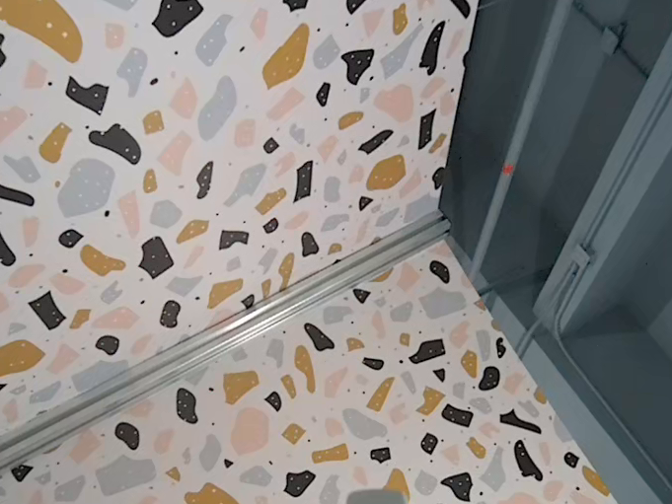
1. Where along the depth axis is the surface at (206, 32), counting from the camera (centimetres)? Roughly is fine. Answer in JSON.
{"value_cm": 64}
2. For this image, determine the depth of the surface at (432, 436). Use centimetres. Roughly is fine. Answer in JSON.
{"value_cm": 89}
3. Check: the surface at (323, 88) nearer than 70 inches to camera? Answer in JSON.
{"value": true}
